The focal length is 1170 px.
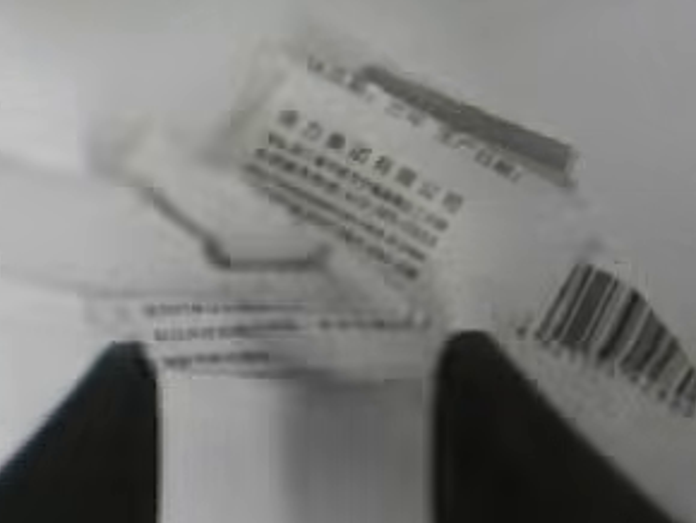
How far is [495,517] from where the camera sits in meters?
0.094

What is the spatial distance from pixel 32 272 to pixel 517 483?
99mm

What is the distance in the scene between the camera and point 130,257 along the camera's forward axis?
170 mm

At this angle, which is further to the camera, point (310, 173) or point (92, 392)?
point (310, 173)

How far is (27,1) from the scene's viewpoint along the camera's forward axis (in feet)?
0.552

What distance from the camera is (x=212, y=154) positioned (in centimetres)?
17.0

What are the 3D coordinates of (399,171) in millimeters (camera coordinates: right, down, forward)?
(8, -13, 172)

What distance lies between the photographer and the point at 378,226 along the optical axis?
172 mm

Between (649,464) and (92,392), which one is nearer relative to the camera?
(92,392)

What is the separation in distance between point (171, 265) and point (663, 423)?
0.245 feet

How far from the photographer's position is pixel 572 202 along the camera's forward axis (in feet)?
0.568

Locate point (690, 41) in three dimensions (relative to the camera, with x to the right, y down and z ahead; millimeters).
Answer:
(50, -32, 174)

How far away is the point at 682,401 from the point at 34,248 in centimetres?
9.6

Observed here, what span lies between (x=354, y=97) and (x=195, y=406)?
0.050 metres

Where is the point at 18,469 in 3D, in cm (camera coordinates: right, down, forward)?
(-2.6, 1.6, 9.3)

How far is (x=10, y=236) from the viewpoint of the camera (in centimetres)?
16.9

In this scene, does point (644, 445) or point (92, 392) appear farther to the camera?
point (644, 445)

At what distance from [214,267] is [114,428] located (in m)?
0.074

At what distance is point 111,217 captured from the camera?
0.169 m

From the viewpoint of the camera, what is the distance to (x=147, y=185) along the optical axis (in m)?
0.170
